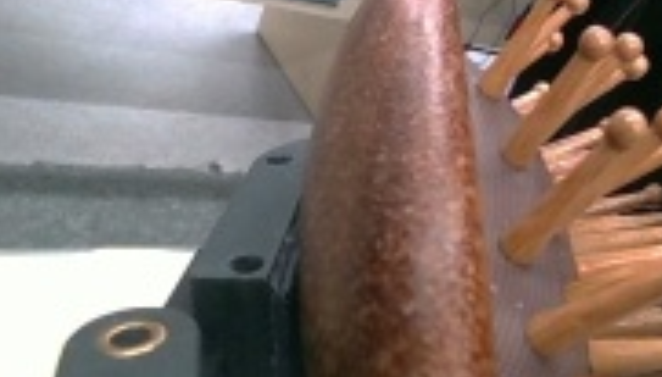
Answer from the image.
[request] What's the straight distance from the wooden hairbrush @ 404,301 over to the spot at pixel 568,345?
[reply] approximately 0.03m
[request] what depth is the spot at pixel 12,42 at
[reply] approximately 1.67m
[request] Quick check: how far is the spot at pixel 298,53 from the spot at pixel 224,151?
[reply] approximately 0.41m
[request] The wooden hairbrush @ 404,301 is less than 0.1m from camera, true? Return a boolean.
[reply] true
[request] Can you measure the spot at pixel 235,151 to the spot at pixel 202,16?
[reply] approximately 0.59m
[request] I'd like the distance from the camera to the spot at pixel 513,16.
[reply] approximately 1.63m
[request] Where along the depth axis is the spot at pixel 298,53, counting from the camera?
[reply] approximately 1.91m
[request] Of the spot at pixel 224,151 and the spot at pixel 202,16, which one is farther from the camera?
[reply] the spot at pixel 202,16
